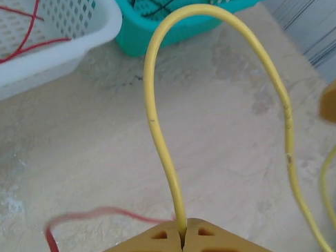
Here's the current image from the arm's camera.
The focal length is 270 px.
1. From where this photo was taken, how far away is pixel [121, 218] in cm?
30.0 cm
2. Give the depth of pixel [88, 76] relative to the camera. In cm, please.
35.9 cm
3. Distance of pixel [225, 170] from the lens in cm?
37.3 cm
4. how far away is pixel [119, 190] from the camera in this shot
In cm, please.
31.3 cm
